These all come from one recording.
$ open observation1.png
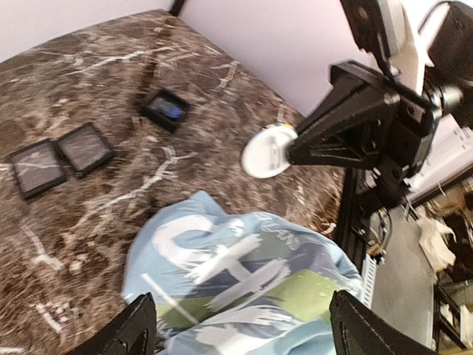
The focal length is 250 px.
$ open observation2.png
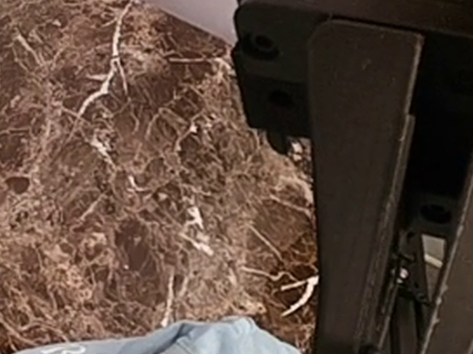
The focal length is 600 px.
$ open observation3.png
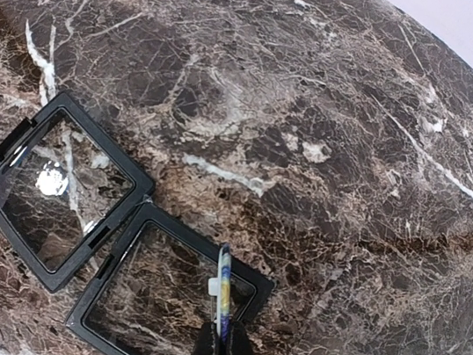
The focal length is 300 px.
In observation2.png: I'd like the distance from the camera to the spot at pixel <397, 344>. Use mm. ~456 millimeters.
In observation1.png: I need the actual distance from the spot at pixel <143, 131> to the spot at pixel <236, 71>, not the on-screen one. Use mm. ~337 millimeters.
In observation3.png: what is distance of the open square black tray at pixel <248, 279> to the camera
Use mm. ~126 millimeters.
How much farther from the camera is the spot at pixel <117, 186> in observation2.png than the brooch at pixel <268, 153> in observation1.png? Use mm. 271 millimeters.
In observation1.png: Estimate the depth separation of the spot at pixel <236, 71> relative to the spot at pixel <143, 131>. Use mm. ~230 millimeters.
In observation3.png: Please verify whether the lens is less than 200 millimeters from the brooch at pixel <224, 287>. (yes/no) Yes.
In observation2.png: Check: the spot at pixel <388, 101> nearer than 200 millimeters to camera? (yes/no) Yes.
